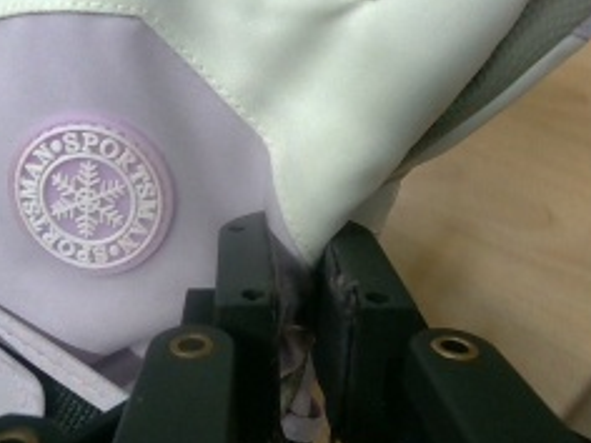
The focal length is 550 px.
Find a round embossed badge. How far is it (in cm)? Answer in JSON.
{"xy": [91, 186], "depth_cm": 9.5}
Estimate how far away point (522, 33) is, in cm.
8.5
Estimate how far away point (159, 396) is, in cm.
6.2
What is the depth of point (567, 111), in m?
0.246
